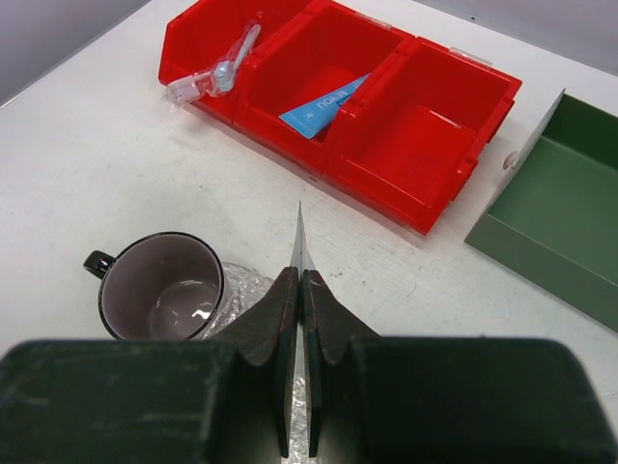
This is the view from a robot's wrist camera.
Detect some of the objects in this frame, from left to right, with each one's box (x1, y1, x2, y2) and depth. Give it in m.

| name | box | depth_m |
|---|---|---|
| dark mug | [84, 232, 229, 340] | 0.342 |
| red plastic bin | [159, 0, 521, 234] | 0.437 |
| clear bubble wrap | [204, 263, 316, 464] | 0.356 |
| blue tube | [280, 74, 369, 139] | 0.397 |
| green drawer box | [466, 95, 618, 332] | 0.385 |

